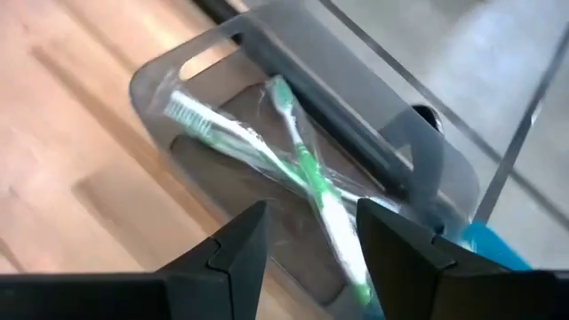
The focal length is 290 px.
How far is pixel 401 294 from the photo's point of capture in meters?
0.07

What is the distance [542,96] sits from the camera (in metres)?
2.07

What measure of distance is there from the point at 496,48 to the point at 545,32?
79.2 centimetres

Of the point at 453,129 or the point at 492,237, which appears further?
the point at 453,129

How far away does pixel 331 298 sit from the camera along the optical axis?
20.8 cm

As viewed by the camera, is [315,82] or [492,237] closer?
[492,237]

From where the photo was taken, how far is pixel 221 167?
22.0 cm

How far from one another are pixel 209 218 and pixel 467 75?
217.4 centimetres

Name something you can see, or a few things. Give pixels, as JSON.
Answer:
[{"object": "grey bin", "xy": [177, 66]}]

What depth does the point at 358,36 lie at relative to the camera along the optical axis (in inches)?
67.07

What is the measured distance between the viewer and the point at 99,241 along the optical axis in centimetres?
17.9

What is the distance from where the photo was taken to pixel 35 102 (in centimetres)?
19.9

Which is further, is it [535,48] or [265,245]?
[535,48]

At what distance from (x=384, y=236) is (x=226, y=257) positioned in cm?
4.5

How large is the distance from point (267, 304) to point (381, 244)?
0.14 m

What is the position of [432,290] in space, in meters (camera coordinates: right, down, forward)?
(0.030, 0.028, 0.061)

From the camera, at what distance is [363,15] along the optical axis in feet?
5.87

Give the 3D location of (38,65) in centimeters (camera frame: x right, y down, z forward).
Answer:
(-18.5, -6.9, 21.0)
